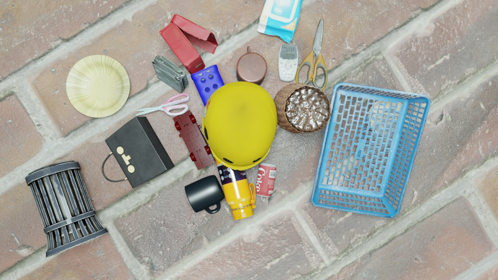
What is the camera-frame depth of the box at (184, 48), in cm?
102.2
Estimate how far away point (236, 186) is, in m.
1.01
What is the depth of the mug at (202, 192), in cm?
105.7
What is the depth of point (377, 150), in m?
0.97
